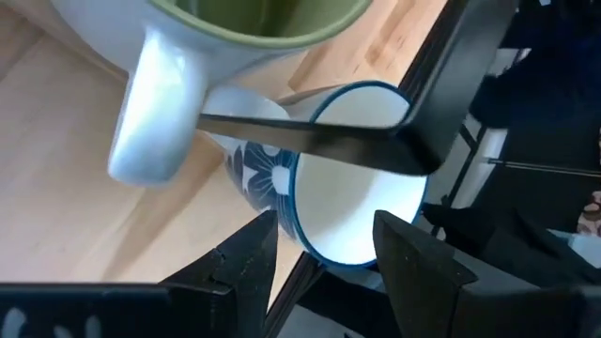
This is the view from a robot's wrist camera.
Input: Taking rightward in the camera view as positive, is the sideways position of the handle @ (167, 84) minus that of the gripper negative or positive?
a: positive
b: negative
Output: b
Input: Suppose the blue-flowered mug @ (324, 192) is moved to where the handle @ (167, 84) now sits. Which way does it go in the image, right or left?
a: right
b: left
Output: b
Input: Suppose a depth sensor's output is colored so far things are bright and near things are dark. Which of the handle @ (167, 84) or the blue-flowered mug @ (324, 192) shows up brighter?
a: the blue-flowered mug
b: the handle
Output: a
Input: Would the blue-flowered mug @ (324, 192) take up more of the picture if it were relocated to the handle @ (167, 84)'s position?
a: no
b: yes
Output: b
